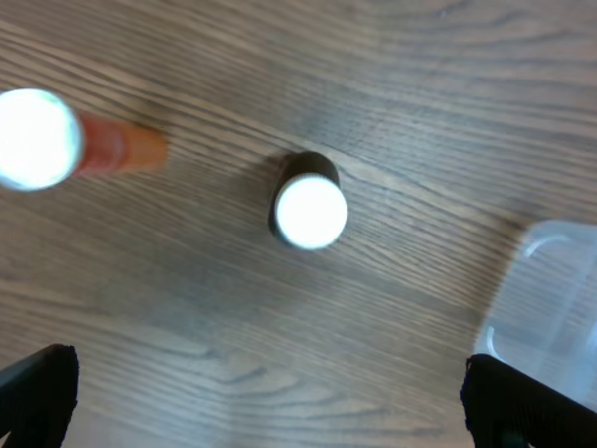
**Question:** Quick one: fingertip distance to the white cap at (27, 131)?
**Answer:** It measures 4.4 in.

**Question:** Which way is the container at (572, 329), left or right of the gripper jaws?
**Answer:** Right, that's it.

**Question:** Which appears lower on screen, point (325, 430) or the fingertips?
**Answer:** Point (325, 430) is lower in the camera image.

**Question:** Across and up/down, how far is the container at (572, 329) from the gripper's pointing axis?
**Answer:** It's 8.5 in right and 4.7 in down in the gripper's frame.

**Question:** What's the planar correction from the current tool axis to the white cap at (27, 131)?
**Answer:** Move 3.2 in left and 1.6 in up.

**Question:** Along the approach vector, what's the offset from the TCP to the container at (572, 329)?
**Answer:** Roughly 6.0 in ahead of the tips.

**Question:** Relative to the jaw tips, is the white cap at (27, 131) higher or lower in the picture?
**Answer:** In the picture, the white cap at (27, 131) appears higher than the jaw tips.

